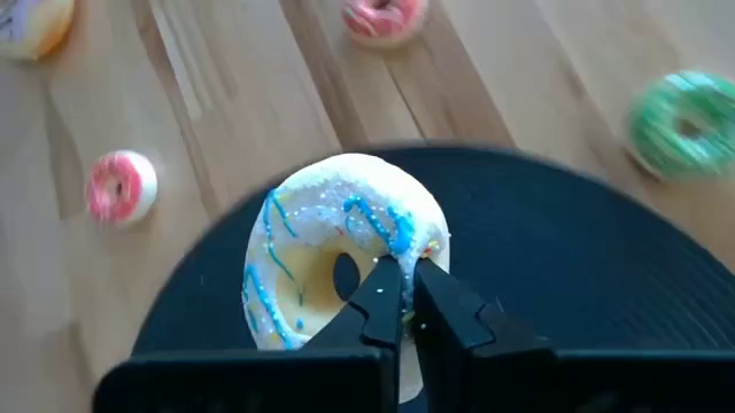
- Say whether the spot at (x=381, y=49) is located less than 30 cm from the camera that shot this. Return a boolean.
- true
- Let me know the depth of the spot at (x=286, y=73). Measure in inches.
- I'd say 9.4 in.
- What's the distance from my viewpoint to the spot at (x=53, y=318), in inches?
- Somewhere near 10.8 in.
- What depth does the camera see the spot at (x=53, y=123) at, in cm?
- The depth is 29.1 cm.
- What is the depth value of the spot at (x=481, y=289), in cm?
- Close to 19.5 cm.
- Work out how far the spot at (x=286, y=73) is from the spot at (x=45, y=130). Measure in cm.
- Roughly 21.2 cm in a straight line.
